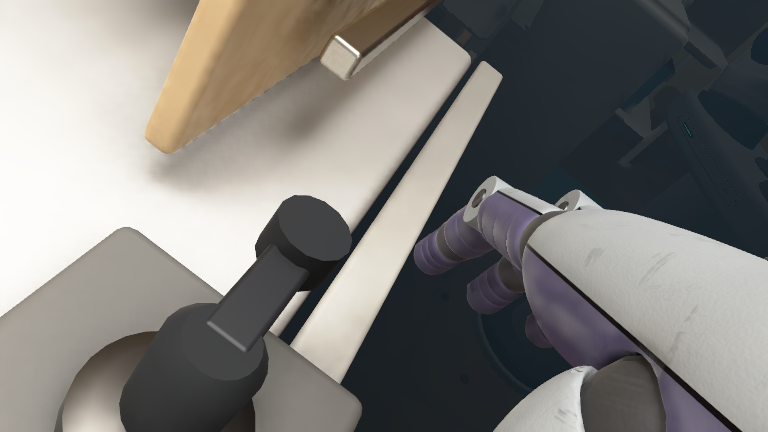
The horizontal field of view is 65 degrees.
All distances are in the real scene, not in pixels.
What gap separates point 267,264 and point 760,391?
4.82 inches

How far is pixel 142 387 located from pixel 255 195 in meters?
0.142

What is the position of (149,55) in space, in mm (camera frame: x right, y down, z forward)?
(-116, -79, 295)

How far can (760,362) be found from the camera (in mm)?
63

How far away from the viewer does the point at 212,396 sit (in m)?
0.134

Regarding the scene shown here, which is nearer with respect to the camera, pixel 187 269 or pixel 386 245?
pixel 187 269

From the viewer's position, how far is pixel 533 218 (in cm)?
14.5

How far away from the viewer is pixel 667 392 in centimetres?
7.1

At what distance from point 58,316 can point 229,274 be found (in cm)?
7.1

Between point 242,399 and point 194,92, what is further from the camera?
point 194,92

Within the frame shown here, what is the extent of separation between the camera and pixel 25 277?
19.3cm

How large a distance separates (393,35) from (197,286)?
159 millimetres

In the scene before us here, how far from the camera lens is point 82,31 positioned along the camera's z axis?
279mm

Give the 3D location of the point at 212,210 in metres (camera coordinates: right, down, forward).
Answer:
(-0.073, -0.002, 0.254)

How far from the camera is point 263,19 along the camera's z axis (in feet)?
0.701

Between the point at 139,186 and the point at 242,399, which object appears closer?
the point at 242,399

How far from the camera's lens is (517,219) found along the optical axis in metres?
0.149

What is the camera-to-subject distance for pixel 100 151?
0.241 m

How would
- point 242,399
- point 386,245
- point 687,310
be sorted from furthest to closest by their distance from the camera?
point 386,245 > point 242,399 > point 687,310

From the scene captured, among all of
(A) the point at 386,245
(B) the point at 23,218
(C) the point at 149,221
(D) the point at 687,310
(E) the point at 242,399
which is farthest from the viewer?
(A) the point at 386,245

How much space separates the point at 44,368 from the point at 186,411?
0.186ft

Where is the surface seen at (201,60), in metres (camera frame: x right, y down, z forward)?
(-0.061, -0.052, 0.201)
